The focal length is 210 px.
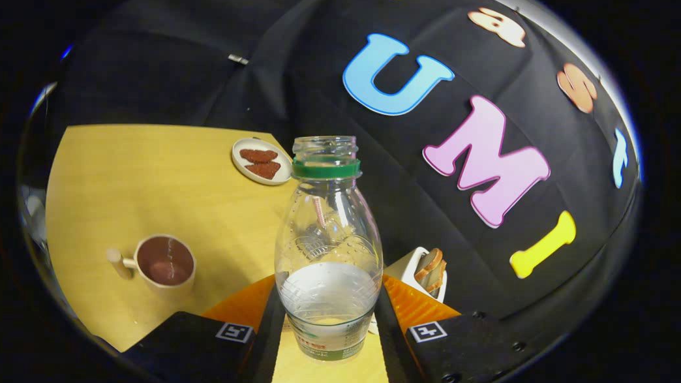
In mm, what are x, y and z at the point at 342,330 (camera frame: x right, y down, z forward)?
(2, 89, 95)

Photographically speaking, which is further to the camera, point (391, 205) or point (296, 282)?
point (391, 205)

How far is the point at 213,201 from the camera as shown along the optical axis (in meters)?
0.42

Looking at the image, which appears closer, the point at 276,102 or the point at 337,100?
the point at 337,100

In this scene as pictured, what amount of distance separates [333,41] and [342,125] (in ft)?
1.40

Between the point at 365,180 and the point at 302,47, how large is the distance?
2.320 feet

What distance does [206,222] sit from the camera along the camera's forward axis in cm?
35.8

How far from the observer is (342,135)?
2.270 feet

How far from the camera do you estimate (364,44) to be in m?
0.59

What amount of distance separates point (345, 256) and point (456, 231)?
600 mm

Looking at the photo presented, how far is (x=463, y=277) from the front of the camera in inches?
22.39

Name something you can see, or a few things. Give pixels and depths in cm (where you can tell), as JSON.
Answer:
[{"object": "black cloth wall", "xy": [189, 76], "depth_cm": 64.9}, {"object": "clear plastic bottle", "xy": [328, 253]}, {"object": "yellow wooden table", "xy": [124, 187]}, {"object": "round white coaster", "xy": [261, 161], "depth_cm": 61.3}, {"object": "cream cup", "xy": [165, 262], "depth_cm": 20.4}]

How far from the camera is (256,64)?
2.586 feet

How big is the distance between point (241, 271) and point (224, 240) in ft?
0.26

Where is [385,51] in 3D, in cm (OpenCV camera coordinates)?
(16.2, -54.7, 56.8)

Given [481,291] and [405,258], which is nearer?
[405,258]

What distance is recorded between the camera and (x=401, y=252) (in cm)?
65.4

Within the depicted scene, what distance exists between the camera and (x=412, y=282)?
329 millimetres
